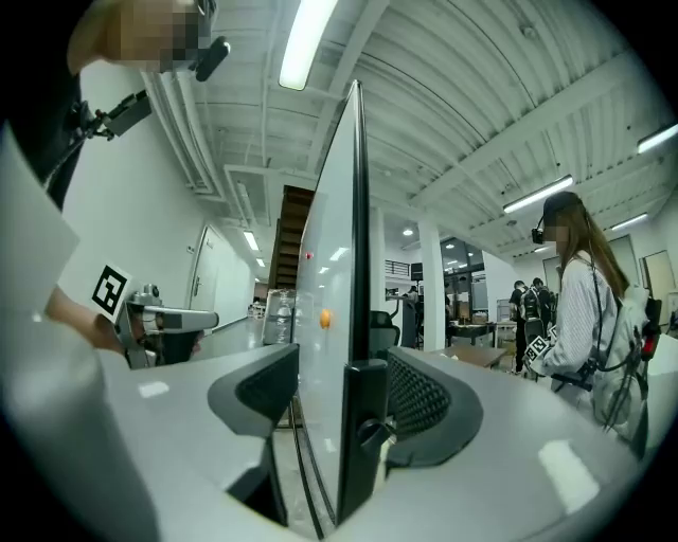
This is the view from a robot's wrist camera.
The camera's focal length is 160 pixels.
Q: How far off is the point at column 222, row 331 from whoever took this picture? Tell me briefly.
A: The point at column 222, row 331 sits 314.4 centimetres from the camera.
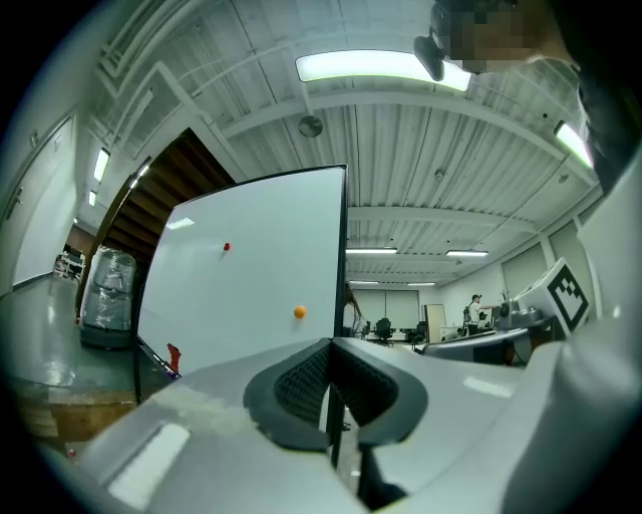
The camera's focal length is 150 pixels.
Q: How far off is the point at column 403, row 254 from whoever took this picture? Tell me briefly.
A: The point at column 403, row 254 sits 367.6 centimetres from the camera.
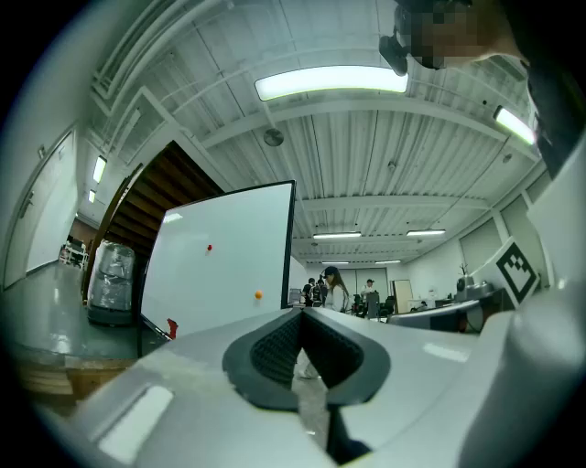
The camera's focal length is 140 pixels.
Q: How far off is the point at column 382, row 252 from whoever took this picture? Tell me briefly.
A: The point at column 382, row 252 sits 421.3 centimetres from the camera.
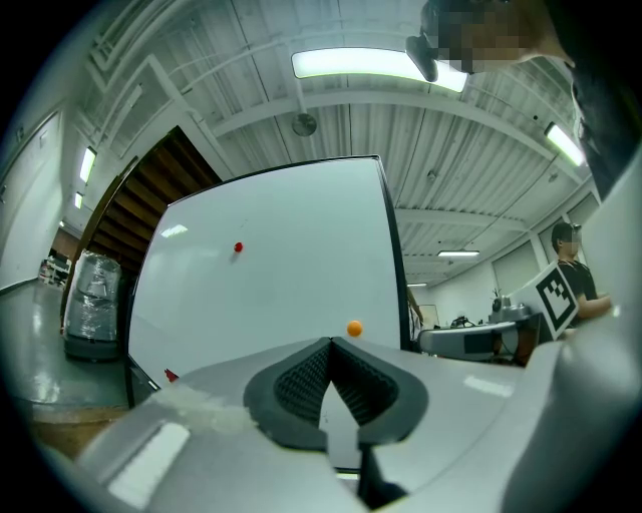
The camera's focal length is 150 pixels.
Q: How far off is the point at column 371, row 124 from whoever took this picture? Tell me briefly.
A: The point at column 371, row 124 sits 118.0 centimetres from the camera.
